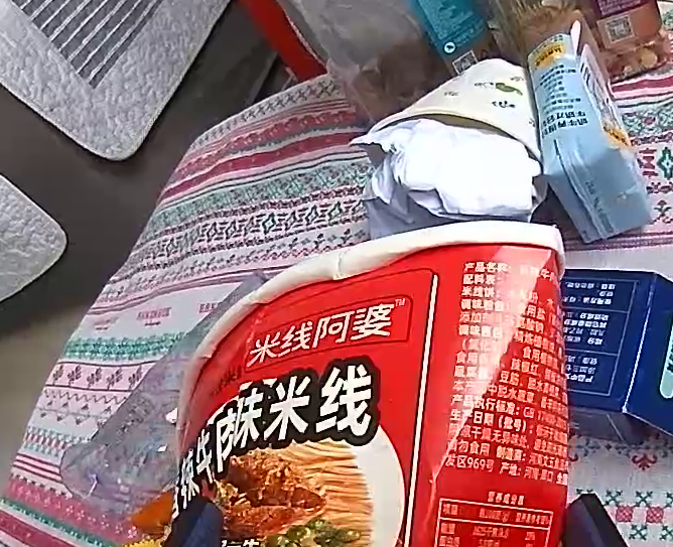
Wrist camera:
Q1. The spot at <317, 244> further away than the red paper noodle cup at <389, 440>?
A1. yes

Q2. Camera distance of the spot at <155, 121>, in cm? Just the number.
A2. 89.6

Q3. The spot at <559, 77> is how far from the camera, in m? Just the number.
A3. 0.258

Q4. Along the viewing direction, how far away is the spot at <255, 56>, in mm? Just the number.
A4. 1183

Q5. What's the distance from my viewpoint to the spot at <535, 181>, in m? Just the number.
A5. 0.248

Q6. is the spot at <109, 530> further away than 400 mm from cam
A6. no

